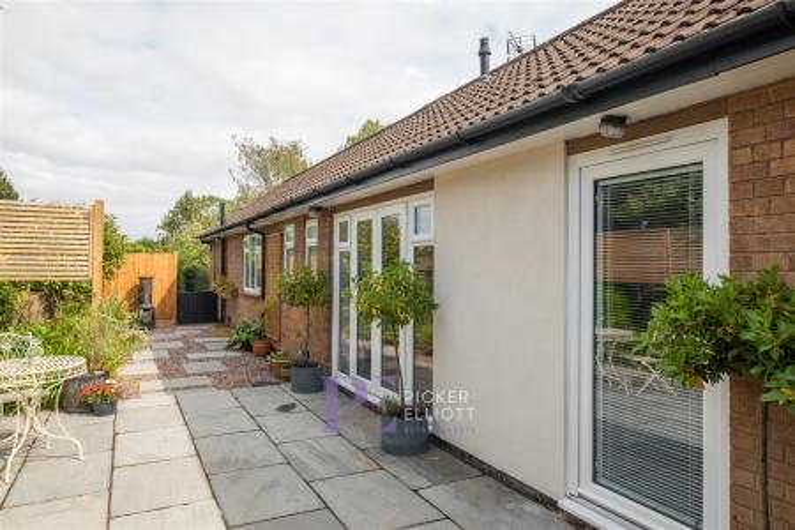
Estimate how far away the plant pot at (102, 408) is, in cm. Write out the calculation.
Endpoints: (89, 409), (115, 407)
True size ≈ 34.4 cm
Size in pixels = √((115 − 89)² + (409 − 407)²) = 26 px
Focal length ≈ 520 px
Depth = focal length × true size ÷ size in pixels = 520 × 34.4 ÷ 26 = 688.0 cm
